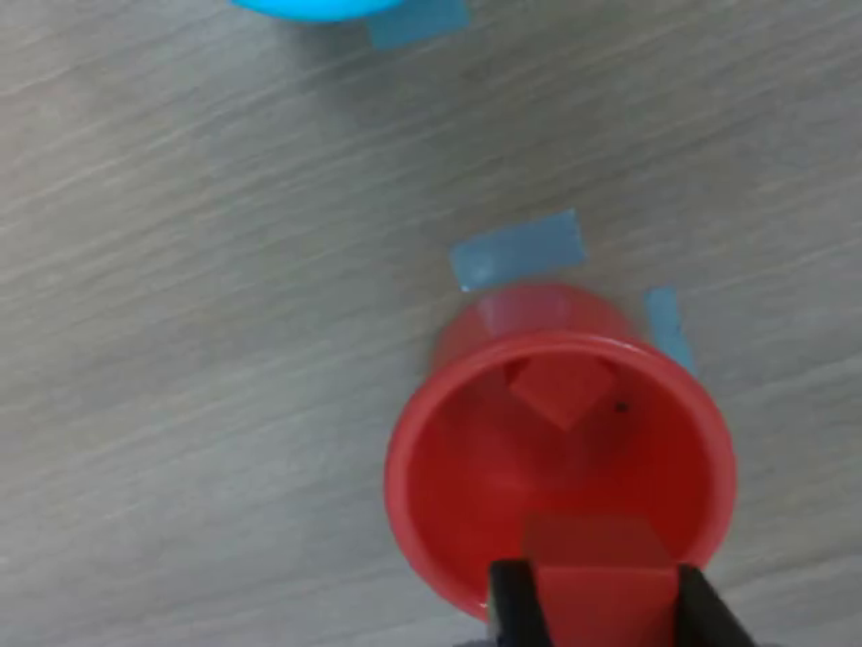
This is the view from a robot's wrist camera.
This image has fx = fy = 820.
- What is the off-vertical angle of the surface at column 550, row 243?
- about 89 deg
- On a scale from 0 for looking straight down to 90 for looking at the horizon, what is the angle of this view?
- about 20 deg
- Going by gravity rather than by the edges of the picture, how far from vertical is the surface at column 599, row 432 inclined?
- about 83 deg
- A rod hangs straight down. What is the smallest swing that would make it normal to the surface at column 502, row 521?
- about 90 deg
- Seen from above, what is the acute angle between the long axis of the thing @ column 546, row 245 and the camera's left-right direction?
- about 16 deg
